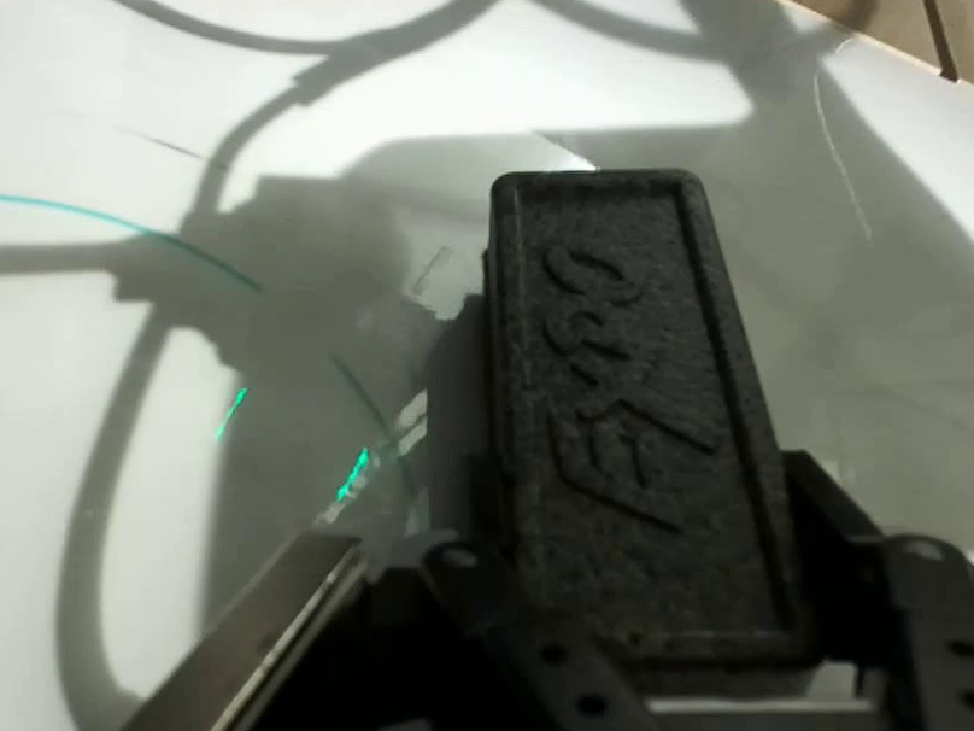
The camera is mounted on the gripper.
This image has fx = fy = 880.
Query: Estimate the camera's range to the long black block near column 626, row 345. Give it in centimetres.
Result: 17.0 cm.
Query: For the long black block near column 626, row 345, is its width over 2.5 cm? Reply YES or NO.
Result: YES.
